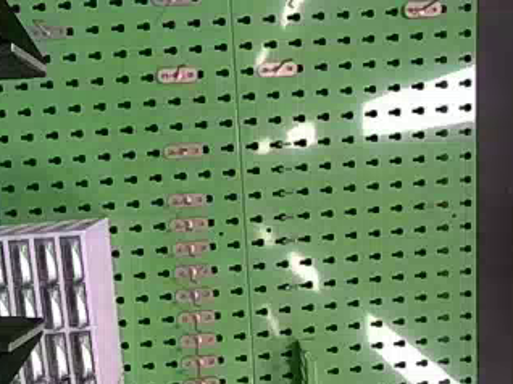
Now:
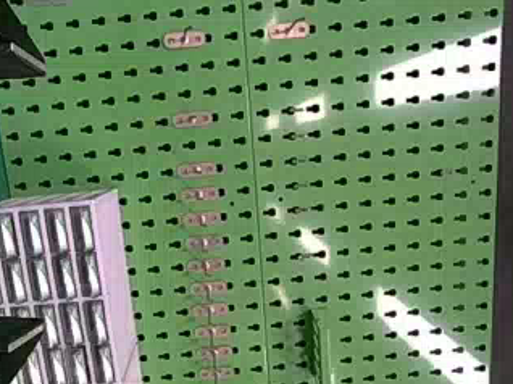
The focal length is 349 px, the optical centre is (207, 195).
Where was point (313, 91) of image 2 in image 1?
[300, 126]
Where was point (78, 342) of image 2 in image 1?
[63, 375]
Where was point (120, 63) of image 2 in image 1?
[114, 96]
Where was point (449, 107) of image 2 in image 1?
[429, 144]
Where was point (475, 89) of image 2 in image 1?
[453, 128]
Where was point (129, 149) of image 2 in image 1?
[121, 178]
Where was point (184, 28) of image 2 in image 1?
[178, 64]
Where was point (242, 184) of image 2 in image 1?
[231, 215]
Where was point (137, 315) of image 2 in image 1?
[124, 345]
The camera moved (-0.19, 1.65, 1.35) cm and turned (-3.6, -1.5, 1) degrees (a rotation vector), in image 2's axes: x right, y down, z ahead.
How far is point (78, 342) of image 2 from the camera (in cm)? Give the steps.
Same point in image 1: (63, 375)
Lens distortion: small
With the camera's turn undone = (63, 375) rotated by (3.6, 1.5, -1) degrees = (80, 349)
Shift in y = 349 - 342 = 7 px, too small to triangulate
Depth by eye ~ 58.2 cm
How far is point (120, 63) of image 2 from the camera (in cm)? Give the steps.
Same point in image 1: (114, 96)
Lens distortion: small
With the camera's turn undone = (114, 96) rotated by (3.6, 1.5, -1) degrees = (120, 74)
Shift in y = 74 - 63 = 11 px
Pixels from centre = 74 - 195 = -121 px
Depth = (focal length * move down - pixels from centre * move ahead) / shift = (349 * 1.65 - (-121) * 1.35) / 11 = (575.85 - (-163.35)) / 11 = 739.2 / 11 = 67.2 cm
